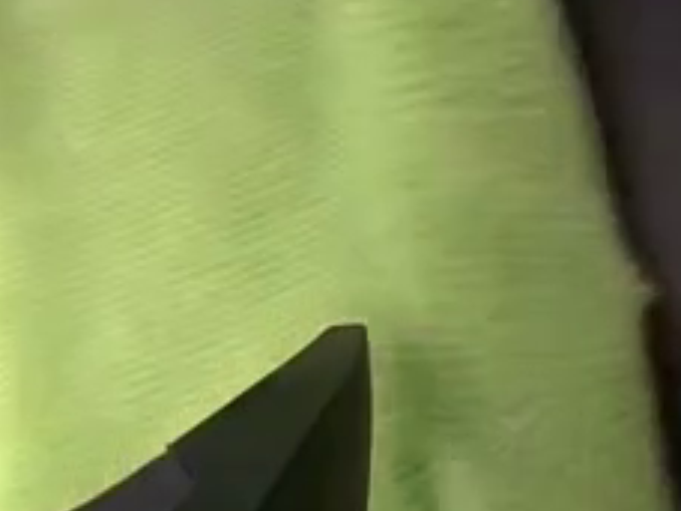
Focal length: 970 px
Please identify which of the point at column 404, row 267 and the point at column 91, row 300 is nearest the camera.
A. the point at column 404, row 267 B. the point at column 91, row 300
A

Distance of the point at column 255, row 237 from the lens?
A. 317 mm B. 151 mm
B

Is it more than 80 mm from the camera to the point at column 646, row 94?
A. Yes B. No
A

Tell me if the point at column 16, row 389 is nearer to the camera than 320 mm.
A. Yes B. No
A

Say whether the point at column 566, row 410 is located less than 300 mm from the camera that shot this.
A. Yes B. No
A

